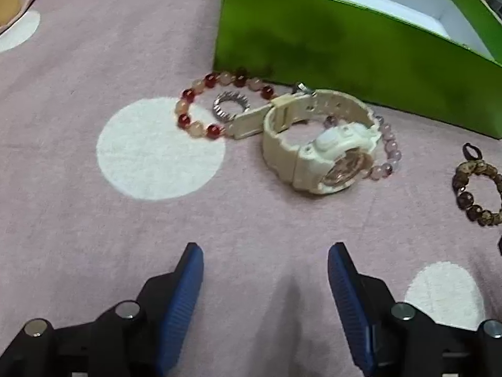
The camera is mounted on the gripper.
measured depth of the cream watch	14.7 cm.
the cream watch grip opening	6.1 cm.
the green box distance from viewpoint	15.7 cm.
